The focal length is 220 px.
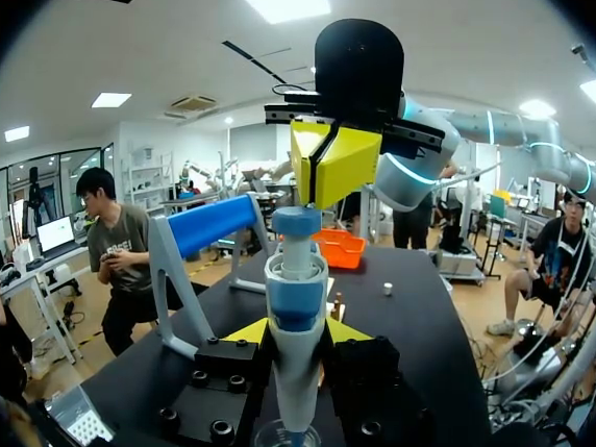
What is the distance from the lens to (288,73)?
2763 mm

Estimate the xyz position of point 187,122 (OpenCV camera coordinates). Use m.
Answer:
(-2.575, -2.413, 4.338)

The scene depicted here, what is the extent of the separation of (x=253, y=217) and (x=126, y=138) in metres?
4.814

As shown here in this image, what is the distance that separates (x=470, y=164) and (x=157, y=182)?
18.068ft

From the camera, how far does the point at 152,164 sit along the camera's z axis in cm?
397.8

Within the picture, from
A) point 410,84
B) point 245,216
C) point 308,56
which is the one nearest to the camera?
point 245,216

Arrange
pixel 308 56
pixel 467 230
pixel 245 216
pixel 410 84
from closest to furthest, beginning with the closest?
pixel 245 216 → pixel 467 230 → pixel 308 56 → pixel 410 84

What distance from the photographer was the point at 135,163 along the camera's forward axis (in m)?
3.575

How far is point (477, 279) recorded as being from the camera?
5.715ft

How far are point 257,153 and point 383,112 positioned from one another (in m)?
6.265

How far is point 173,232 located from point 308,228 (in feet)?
0.933

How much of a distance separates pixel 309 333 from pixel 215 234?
1.086 ft

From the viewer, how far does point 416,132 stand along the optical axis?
13.3 cm

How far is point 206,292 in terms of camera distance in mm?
576

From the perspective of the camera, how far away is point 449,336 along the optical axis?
0.355 metres

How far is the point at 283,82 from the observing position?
3133 millimetres

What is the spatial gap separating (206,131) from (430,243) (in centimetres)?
603.1

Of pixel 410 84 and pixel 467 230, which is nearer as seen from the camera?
pixel 467 230

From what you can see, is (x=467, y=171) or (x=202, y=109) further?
(x=202, y=109)

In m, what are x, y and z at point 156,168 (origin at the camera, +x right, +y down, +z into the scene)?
(-3.130, -1.282, 4.109)

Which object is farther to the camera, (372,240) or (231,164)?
(231,164)

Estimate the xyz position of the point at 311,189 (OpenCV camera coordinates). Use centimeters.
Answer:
(0.5, -1.4, 8.8)

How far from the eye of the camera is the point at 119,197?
11.603 ft
